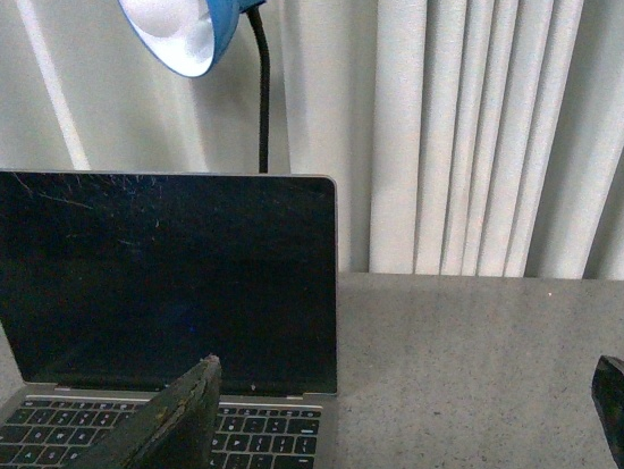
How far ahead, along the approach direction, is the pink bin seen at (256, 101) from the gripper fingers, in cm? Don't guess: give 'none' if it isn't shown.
none
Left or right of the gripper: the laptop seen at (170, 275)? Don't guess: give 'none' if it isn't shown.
left
